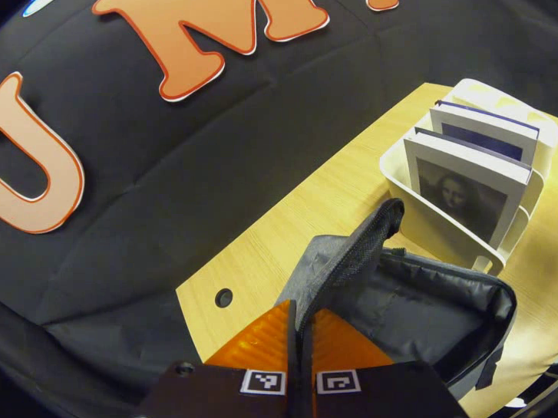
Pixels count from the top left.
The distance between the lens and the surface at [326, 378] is 6.3 cm.
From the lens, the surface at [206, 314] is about 56.5 cm away.
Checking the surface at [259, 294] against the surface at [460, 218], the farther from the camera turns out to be the surface at [259, 294].
